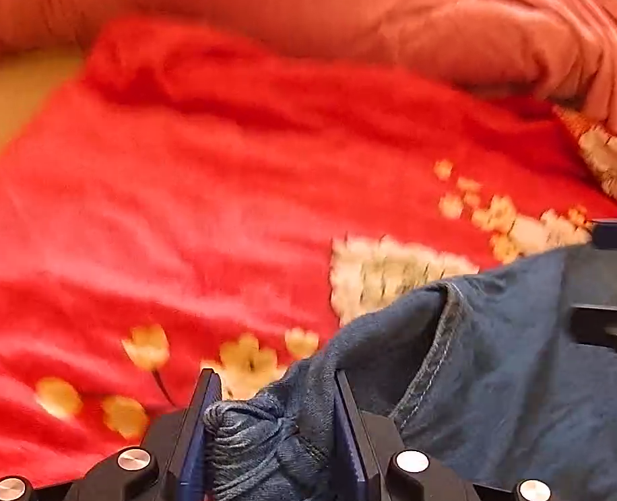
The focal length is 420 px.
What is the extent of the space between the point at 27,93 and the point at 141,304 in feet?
1.109

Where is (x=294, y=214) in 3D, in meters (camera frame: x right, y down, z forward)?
(-0.009, -0.023, 0.262)

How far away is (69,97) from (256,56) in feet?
0.603

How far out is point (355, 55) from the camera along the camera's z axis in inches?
16.33

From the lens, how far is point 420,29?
41.9cm

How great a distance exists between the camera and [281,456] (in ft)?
0.346

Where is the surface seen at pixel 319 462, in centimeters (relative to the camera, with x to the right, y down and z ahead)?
(0.4, 5.9, 10.5)

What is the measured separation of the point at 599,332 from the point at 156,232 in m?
0.221

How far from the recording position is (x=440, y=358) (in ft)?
0.458

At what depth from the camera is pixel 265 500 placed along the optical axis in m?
0.098

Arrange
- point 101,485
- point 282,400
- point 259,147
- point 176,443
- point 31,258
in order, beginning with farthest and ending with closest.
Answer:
1. point 259,147
2. point 31,258
3. point 282,400
4. point 176,443
5. point 101,485

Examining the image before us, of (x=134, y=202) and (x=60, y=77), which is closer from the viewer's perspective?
(x=134, y=202)

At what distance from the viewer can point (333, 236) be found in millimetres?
256

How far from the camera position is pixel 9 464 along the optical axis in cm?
10.5

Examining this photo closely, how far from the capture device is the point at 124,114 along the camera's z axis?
1.008 feet

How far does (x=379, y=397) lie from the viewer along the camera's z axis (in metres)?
0.133

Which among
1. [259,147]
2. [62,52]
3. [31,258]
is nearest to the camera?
[31,258]

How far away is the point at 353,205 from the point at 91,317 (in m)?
0.190

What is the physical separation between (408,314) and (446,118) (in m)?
0.337

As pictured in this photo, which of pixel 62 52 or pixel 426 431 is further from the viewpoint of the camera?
pixel 62 52

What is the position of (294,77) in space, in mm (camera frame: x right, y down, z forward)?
(-11, -164, 369)

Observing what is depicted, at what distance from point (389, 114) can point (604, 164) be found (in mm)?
304

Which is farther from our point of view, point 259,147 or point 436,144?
point 436,144
